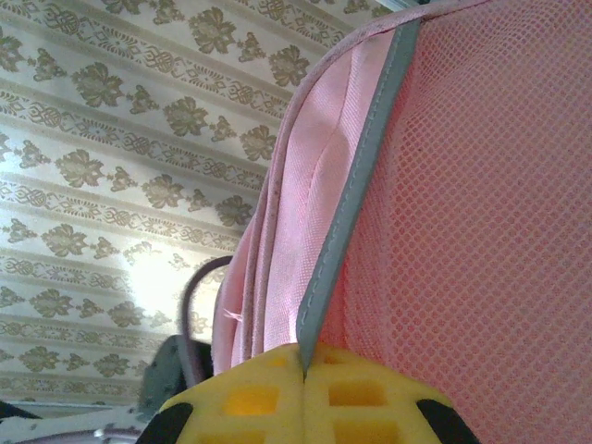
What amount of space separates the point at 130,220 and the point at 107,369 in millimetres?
369

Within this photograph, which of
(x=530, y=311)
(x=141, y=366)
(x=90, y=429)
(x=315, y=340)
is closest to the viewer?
(x=315, y=340)

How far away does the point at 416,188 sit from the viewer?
12.7 centimetres

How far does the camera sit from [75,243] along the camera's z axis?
65.0 cm

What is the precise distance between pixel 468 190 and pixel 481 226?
0.53 inches

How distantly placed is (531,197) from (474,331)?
0.167 feet

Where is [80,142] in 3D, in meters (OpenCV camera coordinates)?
(-0.354, -0.128, 0.582)

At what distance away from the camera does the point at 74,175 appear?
600 millimetres

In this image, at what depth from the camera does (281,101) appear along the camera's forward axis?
2.091ft

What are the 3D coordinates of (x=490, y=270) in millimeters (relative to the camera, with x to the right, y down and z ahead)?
(64, 16, 120)

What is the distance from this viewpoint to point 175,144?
2.041ft

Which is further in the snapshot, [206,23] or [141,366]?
[141,366]

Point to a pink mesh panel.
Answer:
(481,232)

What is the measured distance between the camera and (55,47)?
519 mm

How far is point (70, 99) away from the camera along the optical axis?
1.811ft

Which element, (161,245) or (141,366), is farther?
(141,366)

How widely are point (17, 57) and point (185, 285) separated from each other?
467mm

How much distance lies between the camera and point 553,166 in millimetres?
126
